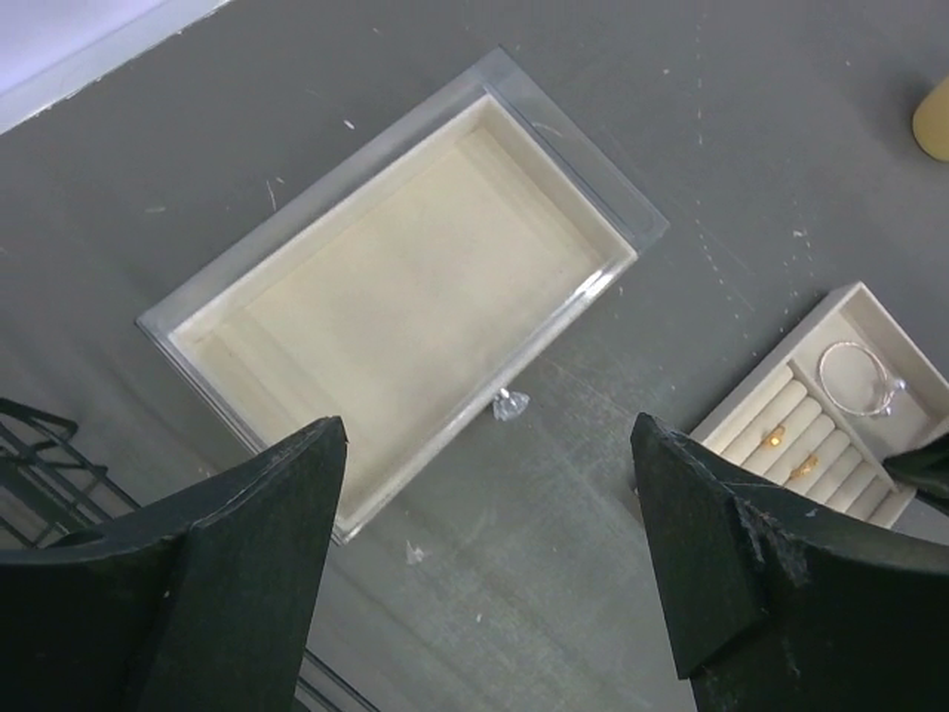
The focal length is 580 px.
fingertip-to-beige box case at (x=401, y=282) lateral offset (millimetres) = 50 to the left
fingertip-to-small crystal knob at (x=510, y=404) lateral offset (millimetres) = 14 to the right
the small crystal knob at (x=510, y=404) depth along approach from the gripper tips (millimetres) = 109
